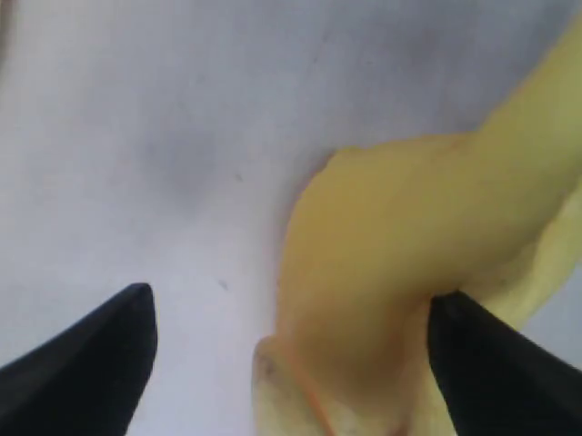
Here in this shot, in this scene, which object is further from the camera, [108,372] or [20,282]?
[20,282]

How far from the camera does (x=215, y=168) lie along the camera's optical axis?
0.164m

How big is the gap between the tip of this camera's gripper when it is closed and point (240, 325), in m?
0.050

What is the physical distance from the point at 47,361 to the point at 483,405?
3.29 inches

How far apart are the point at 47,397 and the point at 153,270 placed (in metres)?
0.089

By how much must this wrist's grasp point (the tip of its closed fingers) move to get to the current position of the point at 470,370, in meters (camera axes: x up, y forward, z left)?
(-0.005, -0.023, -0.037)

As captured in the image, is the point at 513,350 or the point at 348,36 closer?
the point at 513,350

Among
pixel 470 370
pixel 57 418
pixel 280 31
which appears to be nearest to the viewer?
pixel 57 418

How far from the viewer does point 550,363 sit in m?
0.081

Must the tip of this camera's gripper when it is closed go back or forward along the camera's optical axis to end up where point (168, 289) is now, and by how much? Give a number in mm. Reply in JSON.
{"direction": "forward", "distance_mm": 40}

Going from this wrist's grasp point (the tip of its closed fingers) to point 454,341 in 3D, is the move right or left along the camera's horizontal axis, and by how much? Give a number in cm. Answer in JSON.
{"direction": "right", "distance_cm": 3.6}

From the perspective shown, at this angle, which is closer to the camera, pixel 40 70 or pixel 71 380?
pixel 71 380

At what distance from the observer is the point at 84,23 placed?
157 millimetres

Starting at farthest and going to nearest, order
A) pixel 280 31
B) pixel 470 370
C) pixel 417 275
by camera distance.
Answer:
pixel 280 31 → pixel 417 275 → pixel 470 370

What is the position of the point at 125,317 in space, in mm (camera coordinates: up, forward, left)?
(-26, 100, 36)

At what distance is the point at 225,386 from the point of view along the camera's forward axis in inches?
6.40

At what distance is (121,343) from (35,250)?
0.073m

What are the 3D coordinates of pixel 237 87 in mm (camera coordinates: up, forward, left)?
(41, 166, 19)

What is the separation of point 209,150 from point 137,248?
4.3cm

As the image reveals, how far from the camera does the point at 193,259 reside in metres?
0.161

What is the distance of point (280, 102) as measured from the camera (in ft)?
0.552

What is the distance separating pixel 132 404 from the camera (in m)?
0.106

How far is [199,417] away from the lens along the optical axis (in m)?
0.161

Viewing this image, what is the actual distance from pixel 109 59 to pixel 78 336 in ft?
0.346

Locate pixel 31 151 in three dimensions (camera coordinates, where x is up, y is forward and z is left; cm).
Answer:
(1.6, 15.2, 8.7)

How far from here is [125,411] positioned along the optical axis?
0.102m

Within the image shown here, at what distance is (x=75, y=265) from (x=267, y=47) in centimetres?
10.4
